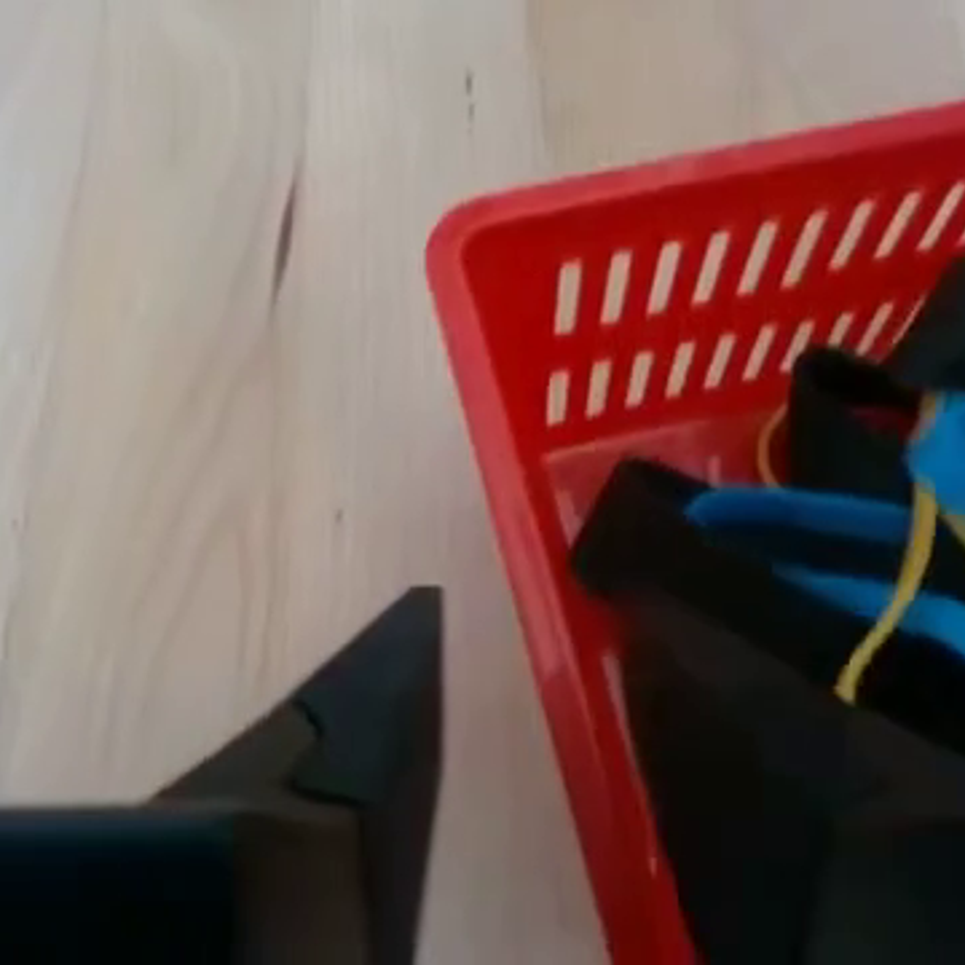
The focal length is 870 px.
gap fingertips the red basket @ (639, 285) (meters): 0.047
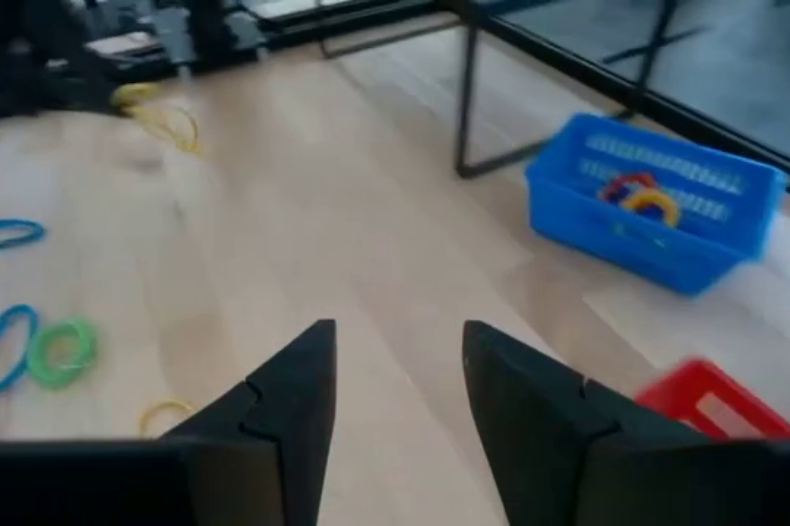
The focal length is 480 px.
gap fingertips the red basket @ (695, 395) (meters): 0.218
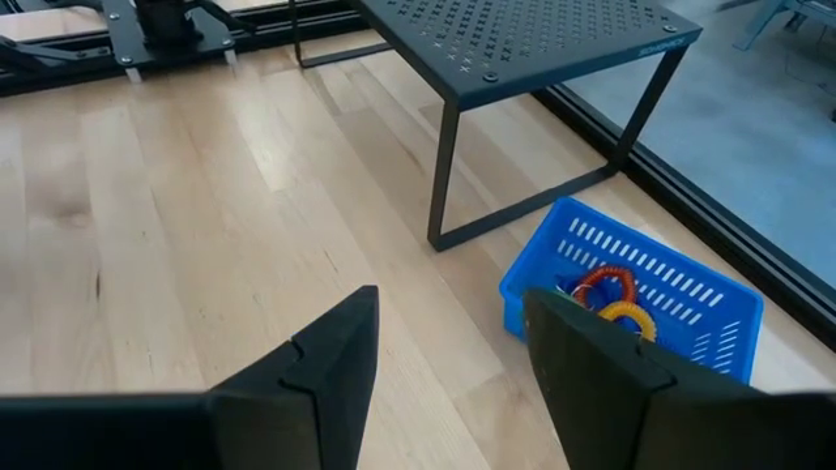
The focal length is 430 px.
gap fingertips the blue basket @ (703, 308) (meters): 0.293
